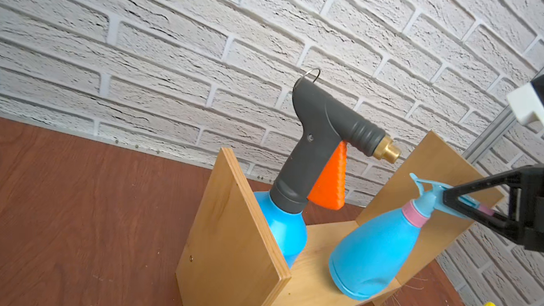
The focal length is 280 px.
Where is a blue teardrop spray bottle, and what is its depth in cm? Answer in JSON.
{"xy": [369, 257], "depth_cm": 36.6}
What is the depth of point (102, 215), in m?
0.411
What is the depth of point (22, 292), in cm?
30.7
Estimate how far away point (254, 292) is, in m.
0.236
